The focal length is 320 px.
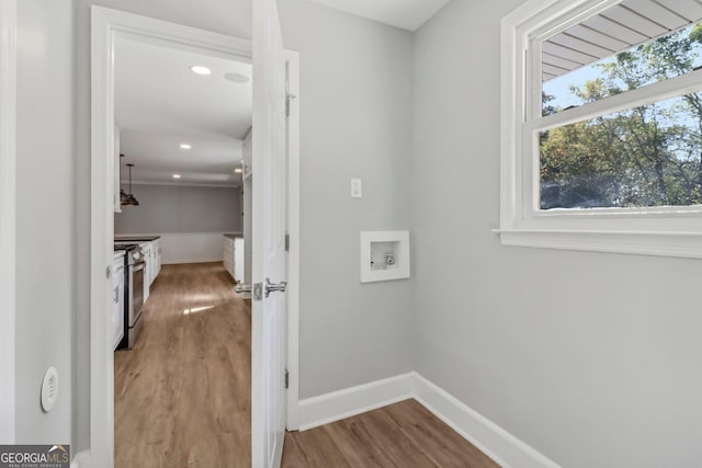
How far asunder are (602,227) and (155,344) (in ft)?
12.0

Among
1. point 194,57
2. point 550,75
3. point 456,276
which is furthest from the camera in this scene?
point 194,57

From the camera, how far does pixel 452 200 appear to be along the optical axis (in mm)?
1841

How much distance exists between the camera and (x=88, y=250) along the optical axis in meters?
1.40

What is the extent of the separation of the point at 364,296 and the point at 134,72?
111 inches

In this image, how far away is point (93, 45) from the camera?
1383 millimetres

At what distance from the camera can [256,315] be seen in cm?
105

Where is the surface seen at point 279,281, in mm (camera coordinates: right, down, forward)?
(-343, 225, 1505)

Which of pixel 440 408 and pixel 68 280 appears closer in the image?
pixel 68 280

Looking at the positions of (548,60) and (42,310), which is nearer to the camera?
(42,310)

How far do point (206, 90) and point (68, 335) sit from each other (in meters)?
2.63

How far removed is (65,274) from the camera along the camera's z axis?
129cm

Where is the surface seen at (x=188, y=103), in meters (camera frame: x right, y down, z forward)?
(-1.80, -1.44, 3.49)

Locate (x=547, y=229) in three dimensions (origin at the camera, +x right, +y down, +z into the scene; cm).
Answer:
(85, -2, 136)

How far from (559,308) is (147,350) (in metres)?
3.36

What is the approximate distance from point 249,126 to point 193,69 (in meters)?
1.64

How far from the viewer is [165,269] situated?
8484mm

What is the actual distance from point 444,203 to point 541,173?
546mm

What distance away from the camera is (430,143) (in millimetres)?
1988

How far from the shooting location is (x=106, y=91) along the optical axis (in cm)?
142

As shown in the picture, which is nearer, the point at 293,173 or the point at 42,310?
the point at 42,310

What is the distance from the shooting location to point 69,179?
1.33 meters

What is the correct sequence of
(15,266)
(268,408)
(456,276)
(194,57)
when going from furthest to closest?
(194,57)
(456,276)
(268,408)
(15,266)
